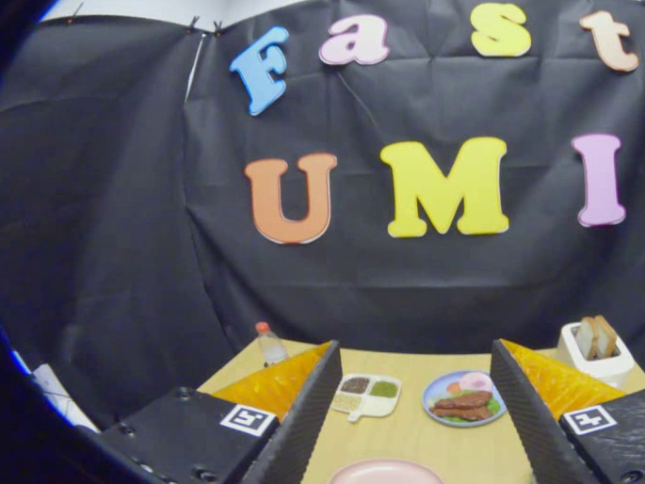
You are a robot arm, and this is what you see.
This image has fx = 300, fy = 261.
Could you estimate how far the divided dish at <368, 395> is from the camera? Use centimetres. 63.0 cm
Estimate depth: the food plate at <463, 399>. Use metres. 0.520 m
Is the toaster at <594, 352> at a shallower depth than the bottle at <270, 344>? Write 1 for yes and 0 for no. 1
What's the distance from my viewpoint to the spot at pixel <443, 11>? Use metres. 0.625 m
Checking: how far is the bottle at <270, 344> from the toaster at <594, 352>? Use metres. 0.709 m
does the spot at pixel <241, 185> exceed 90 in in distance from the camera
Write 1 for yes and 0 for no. 0
